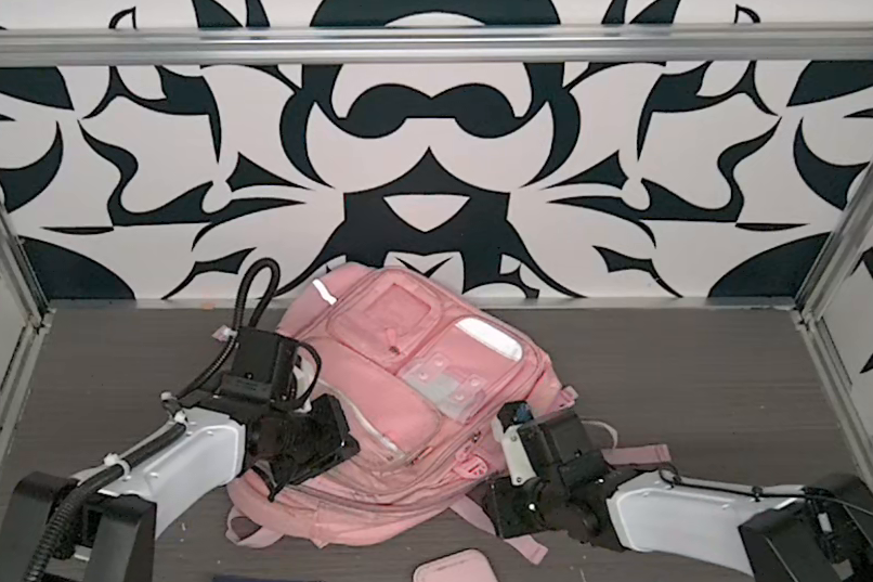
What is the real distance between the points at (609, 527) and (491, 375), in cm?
39.5
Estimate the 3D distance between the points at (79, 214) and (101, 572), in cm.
79.0
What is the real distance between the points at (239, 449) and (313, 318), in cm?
47.4
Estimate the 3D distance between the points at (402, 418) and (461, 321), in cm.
21.5
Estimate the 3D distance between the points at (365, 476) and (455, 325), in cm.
29.1
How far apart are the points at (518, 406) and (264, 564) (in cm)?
35.0
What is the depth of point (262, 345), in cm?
79.1
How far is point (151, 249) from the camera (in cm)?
120.6
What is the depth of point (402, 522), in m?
0.96
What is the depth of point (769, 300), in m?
1.29
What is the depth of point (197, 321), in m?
1.25
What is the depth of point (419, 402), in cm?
105.0
